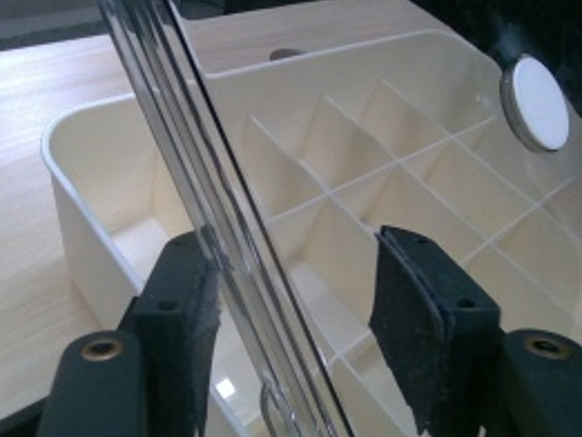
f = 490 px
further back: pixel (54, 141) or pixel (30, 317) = pixel (30, 317)
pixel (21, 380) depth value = 0.183 metres
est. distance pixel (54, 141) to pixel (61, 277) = 0.074 metres
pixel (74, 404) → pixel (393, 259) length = 0.061 metres
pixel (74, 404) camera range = 0.056 metres
